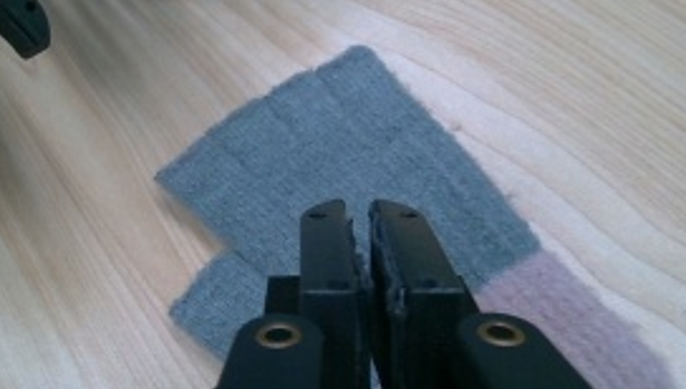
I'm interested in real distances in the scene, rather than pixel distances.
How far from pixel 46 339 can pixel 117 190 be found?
0.056 m

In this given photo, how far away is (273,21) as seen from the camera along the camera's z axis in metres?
0.227

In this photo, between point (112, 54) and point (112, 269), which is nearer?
point (112, 269)

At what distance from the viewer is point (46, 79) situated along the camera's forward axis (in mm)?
219

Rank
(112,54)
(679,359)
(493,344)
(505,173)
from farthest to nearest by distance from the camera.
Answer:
(112,54), (505,173), (679,359), (493,344)

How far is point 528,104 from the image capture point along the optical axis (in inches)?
8.03

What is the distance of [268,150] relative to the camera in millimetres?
192

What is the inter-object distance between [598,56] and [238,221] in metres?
0.147

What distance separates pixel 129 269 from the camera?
18.0 centimetres

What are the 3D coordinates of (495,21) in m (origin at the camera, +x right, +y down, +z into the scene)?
(0.060, -0.068, 0.222)

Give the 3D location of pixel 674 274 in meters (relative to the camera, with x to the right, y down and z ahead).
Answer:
(0.102, 0.025, 0.174)

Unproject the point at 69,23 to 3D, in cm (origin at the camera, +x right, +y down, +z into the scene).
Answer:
(-11.9, -7.4, 23.1)

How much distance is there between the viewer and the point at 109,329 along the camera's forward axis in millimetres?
171

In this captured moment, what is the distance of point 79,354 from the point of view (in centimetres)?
16.8

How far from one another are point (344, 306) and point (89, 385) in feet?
0.417

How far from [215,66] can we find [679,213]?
0.568 ft

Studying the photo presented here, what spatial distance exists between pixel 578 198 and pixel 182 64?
0.512 ft

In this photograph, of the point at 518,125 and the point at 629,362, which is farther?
the point at 518,125

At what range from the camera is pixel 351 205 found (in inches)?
7.29

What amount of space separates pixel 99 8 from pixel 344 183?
0.139 meters

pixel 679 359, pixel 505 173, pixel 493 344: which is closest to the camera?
pixel 493 344

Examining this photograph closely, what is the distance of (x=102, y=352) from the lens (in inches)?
6.62

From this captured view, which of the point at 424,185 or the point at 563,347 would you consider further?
the point at 424,185
